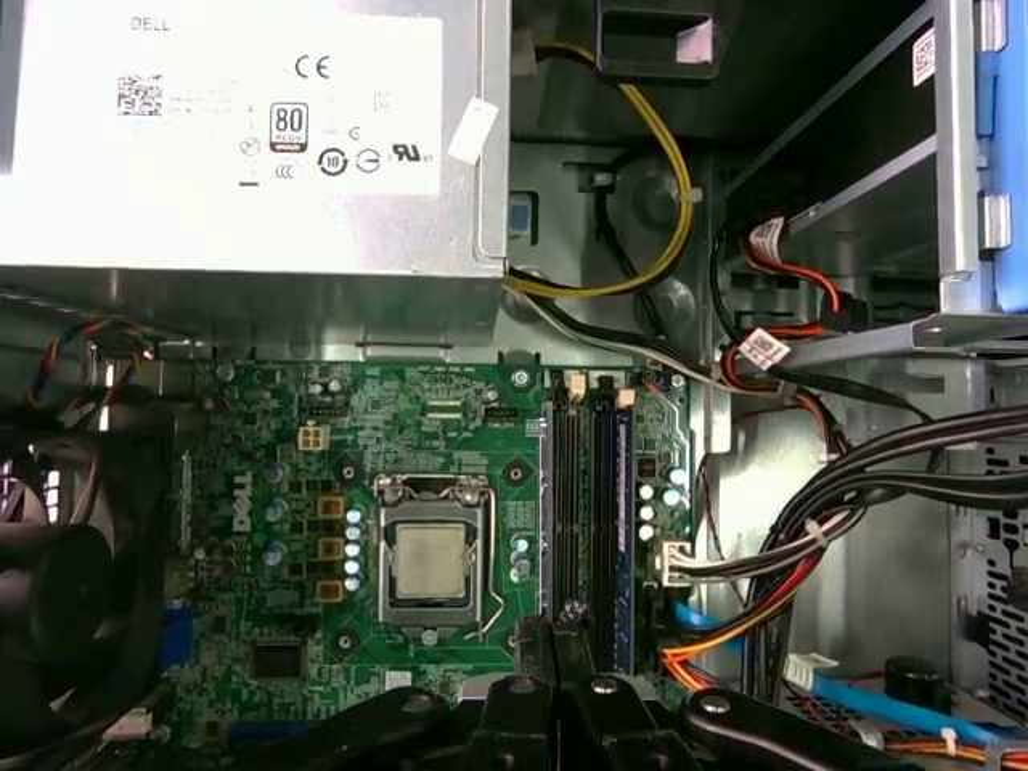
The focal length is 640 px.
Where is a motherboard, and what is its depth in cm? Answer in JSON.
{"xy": [376, 518], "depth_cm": 28.3}
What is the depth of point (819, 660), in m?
0.256
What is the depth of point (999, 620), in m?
0.302
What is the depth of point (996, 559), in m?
0.302
